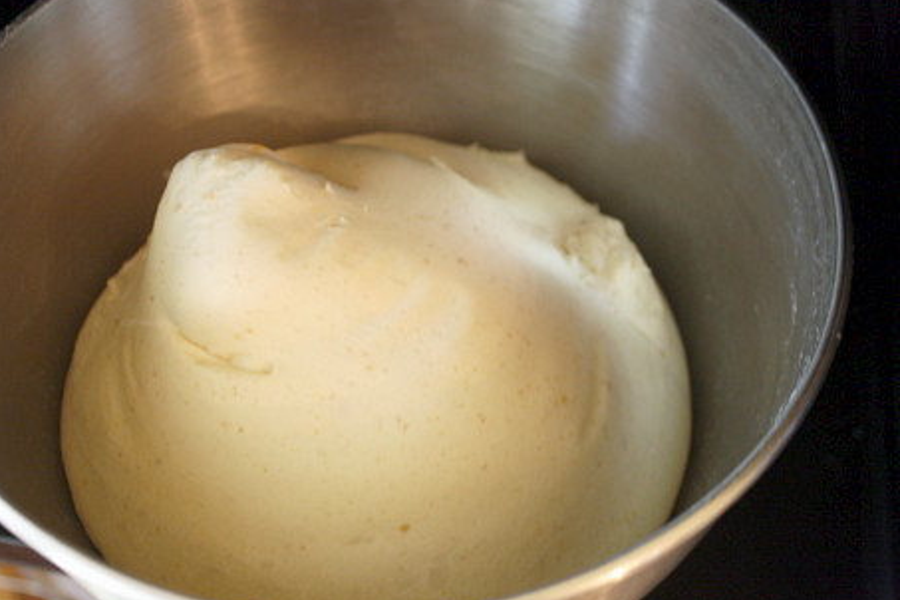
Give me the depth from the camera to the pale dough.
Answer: approximately 37.9 centimeters
